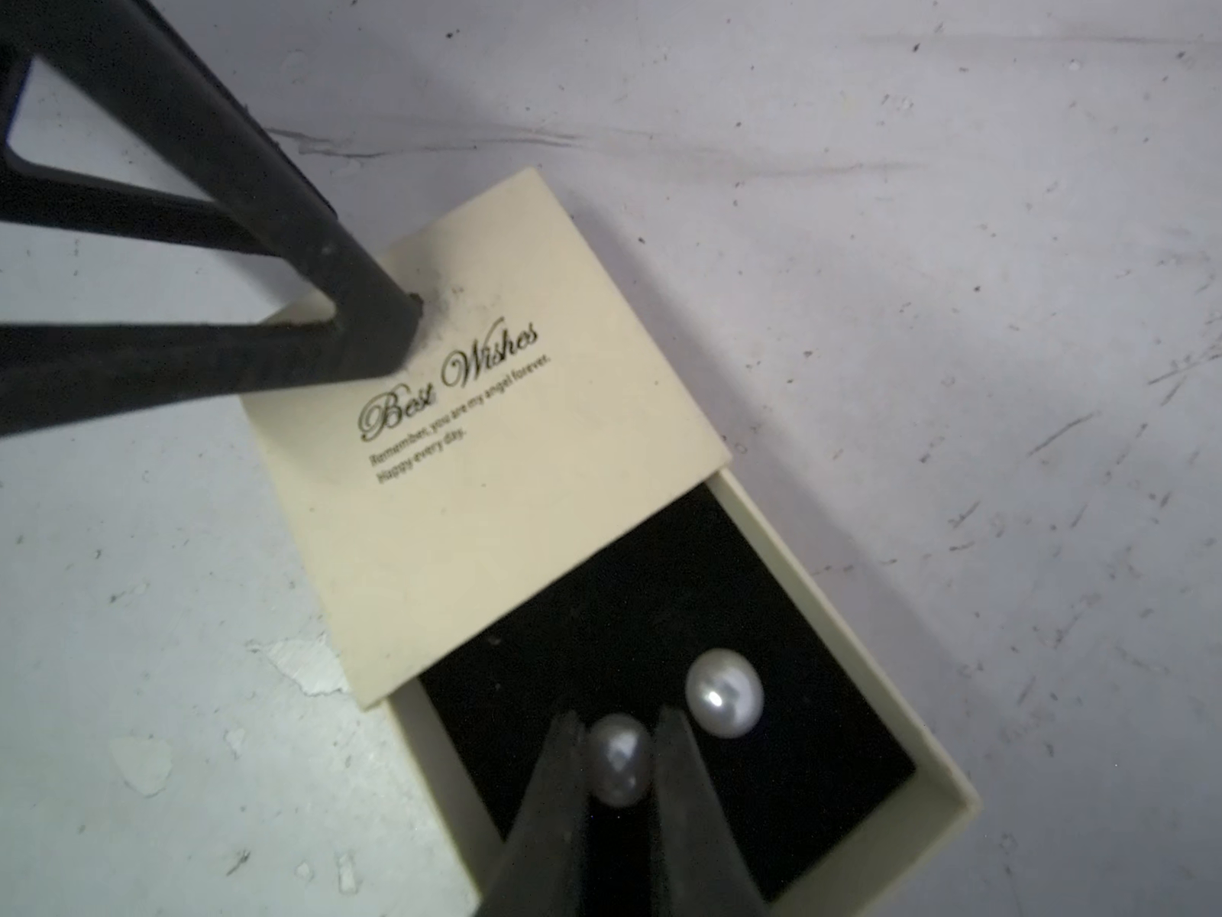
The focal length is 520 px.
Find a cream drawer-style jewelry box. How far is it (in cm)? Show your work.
Pixel: (538, 542)
Endpoints: (405, 737), (747, 495)
Size in pixels = sqrt((747 - 405)**2 + (737 - 495)**2) = 419 px
Real size ~ 8.3 cm
Distance from the camera = focal length * real size / size in pixels = 520 * 8.3 / 419 = 10.3 cm
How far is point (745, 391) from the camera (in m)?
0.139
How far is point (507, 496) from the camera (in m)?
0.102
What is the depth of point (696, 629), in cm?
11.3
